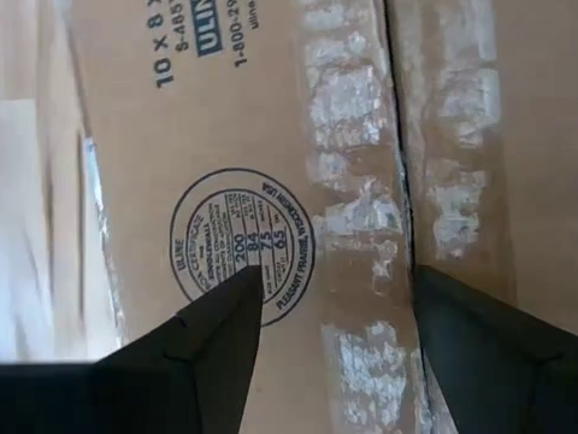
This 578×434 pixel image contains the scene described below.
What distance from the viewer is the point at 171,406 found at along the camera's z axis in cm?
4.9

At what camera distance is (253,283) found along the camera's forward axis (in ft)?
0.307

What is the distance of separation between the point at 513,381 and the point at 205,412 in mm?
50

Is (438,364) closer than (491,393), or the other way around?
(491,393)

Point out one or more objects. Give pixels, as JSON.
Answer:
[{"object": "round printed stamp", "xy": [241, 245]}]

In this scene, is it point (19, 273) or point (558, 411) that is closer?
point (558, 411)

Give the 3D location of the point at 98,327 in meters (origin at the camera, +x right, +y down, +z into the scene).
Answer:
(-0.133, 0.077, 0.276)

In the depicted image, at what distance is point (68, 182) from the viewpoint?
0.269m

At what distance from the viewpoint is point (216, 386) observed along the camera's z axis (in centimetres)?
6.7

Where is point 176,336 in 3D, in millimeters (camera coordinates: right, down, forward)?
(-19, 20, 66)

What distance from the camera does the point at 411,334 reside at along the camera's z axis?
0.339 feet

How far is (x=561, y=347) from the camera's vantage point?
0.061m

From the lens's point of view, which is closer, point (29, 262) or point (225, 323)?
point (225, 323)

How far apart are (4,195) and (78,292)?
0.320 feet

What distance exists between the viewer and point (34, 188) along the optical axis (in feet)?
0.931

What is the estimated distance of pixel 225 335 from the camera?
7.1cm

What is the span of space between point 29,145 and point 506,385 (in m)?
0.318

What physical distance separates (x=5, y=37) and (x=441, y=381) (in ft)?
1.123
